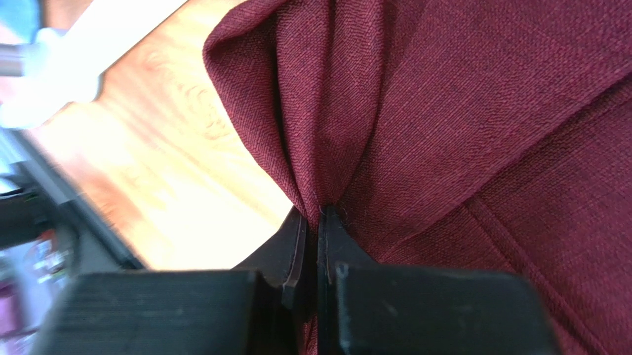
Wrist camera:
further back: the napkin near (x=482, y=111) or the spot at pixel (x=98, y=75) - The spot at pixel (x=98, y=75)
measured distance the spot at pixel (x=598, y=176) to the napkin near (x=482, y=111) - 3.7 centimeters
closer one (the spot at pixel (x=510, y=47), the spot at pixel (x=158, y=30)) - The spot at pixel (x=510, y=47)
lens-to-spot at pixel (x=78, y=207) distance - 37.3 centimeters
